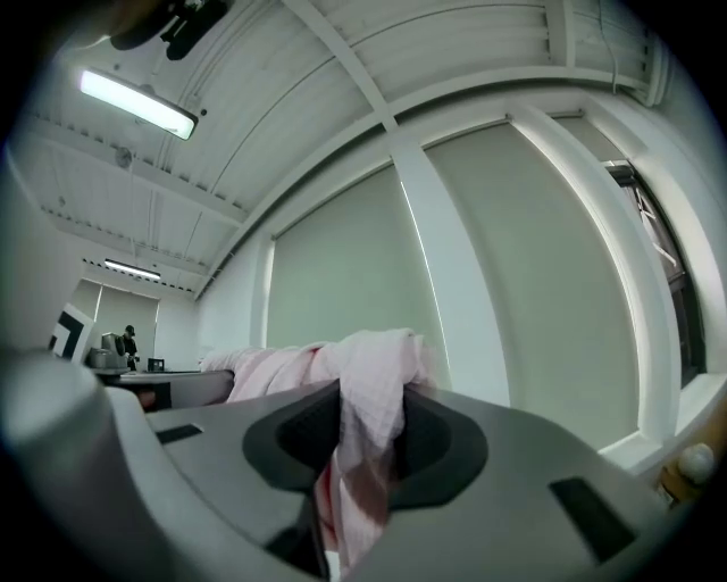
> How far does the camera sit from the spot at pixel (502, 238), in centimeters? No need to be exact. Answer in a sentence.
Measured from the camera, the spot at pixel (502, 238) is 71 cm away.
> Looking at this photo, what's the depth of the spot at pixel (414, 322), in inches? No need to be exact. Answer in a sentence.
The spot at pixel (414, 322) lies at roughly 35 in from the camera.
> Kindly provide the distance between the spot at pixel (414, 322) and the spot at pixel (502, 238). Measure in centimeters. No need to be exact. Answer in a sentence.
The estimated distance from the spot at pixel (502, 238) to the spot at pixel (414, 322) is 64 cm.
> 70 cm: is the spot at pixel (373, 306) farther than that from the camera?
Yep.
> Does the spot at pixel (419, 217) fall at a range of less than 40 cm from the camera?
Nope.
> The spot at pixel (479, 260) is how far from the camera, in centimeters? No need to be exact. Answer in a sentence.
From the viewpoint of this photo, the spot at pixel (479, 260) is 76 cm away.
